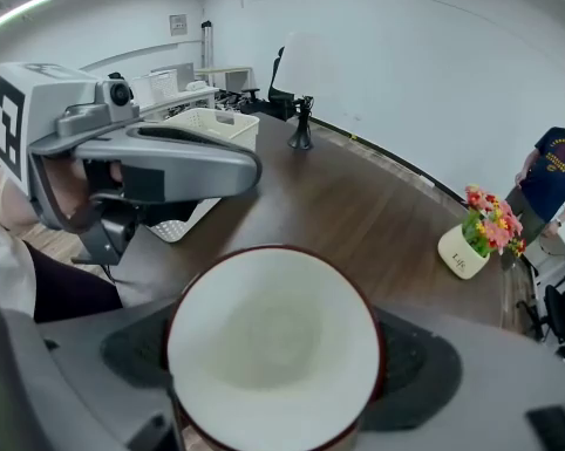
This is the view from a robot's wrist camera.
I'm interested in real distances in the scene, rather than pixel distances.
[request] How far would I have to move to get from the point at (379,137) to the point at (401,234) in a straight line?
[reply] 2.46 m or so.
[request] Roughly how far is the point at (328,60) from the point at (436,231) in the actual scene?
[reply] 0.54 m
[request] Which is more close to camera, the point at (379,137) or the point at (401,234)?
[reply] That's the point at (401,234).
